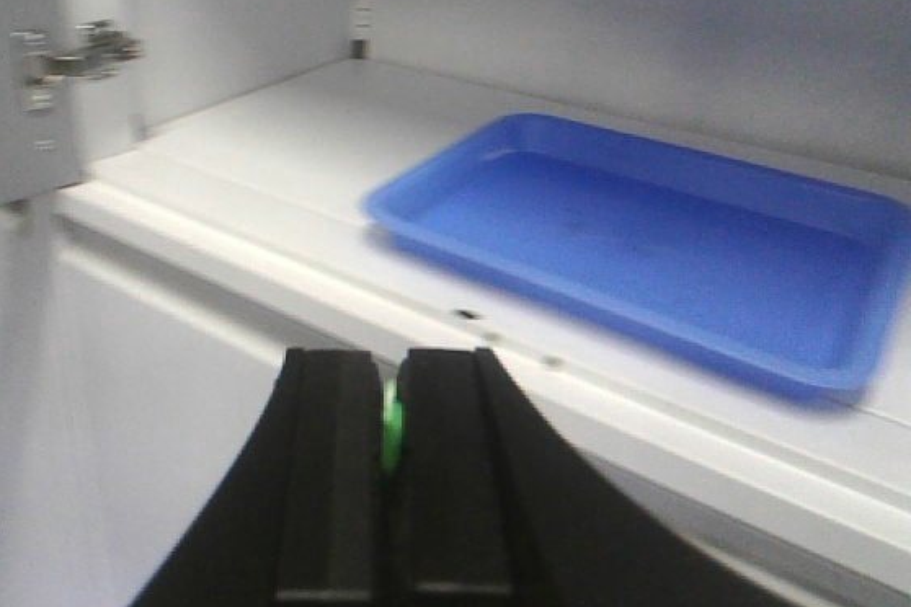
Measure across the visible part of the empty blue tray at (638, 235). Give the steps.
Real span ≈ 32.3 cm
Endpoints: (416, 166), (894, 315)
Apparent span = √((894 - 416)² + (315 - 166)²) = 501 px
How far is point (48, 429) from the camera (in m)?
0.827
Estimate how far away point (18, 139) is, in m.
0.622
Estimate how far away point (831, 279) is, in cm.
54.3
